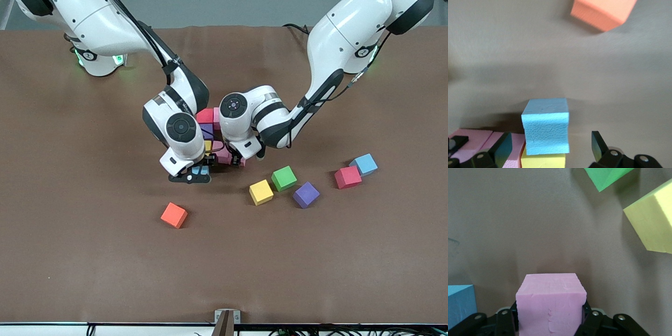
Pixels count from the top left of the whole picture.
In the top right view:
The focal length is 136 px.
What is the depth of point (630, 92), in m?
0.228
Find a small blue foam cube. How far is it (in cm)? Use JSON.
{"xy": [546, 130], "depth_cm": 16.8}
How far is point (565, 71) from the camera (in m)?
0.216
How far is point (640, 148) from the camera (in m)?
0.253
